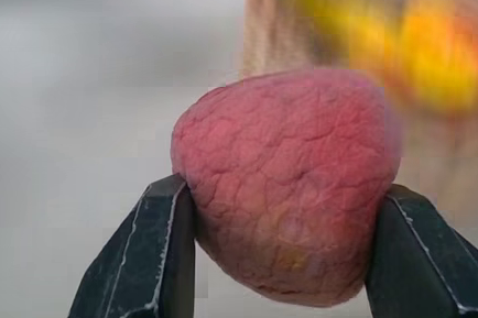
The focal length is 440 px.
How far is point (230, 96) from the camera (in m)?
0.090
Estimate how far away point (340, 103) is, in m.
0.084
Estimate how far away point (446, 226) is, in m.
0.072
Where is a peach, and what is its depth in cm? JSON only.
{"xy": [286, 185], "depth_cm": 7.9}
